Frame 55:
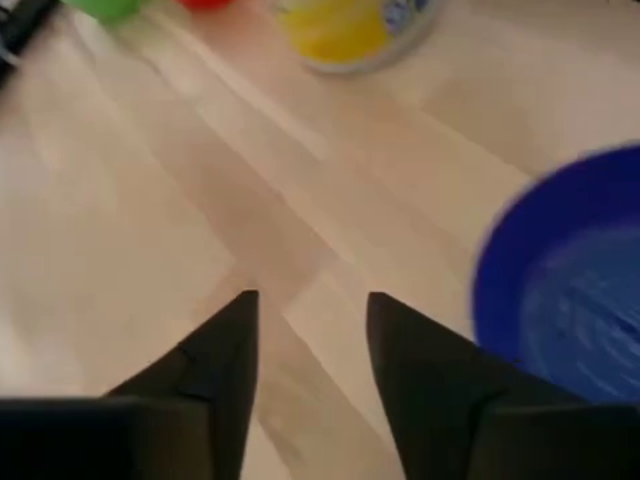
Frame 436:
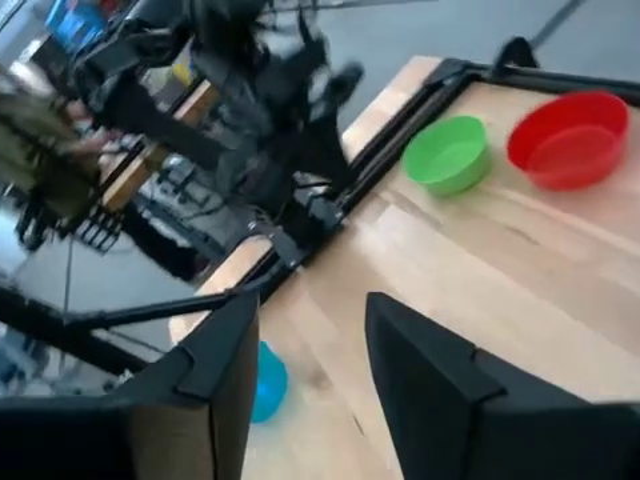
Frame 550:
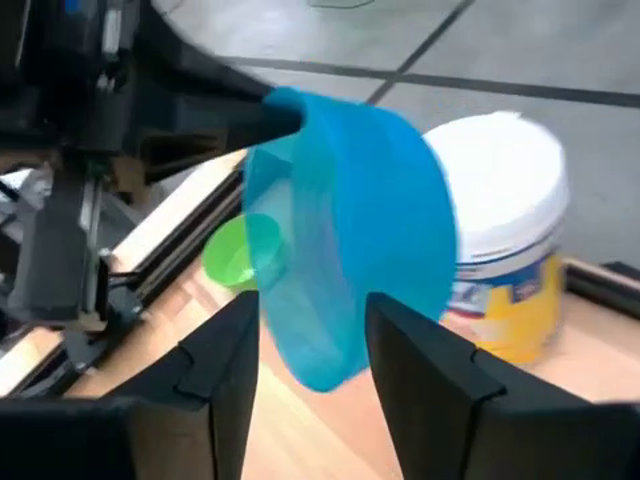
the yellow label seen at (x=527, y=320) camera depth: 0.344 m
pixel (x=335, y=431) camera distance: 0.432 m
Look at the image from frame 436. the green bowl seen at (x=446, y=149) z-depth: 0.675 m
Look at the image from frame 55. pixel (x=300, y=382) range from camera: 0.240 m
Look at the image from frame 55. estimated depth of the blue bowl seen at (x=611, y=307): 0.193 m
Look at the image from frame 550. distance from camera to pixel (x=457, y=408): 0.066 m
